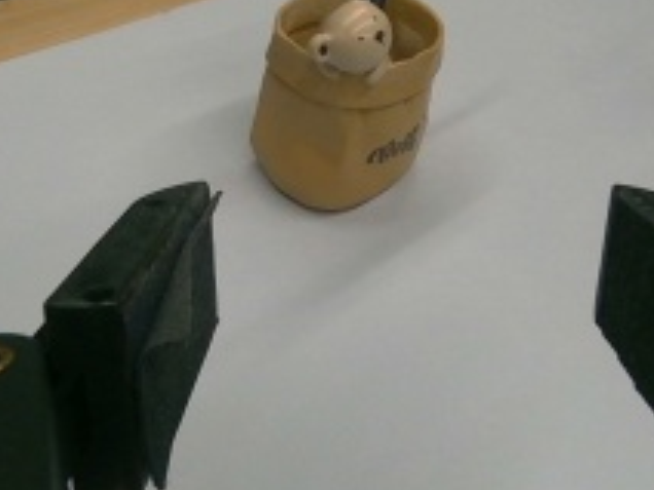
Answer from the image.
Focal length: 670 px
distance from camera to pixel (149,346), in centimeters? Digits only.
7.7
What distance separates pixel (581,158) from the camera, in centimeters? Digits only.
36.6
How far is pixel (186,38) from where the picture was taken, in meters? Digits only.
0.403
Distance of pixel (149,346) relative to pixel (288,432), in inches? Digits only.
6.9
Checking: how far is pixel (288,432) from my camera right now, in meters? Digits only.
0.243
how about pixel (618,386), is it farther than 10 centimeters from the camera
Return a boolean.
True
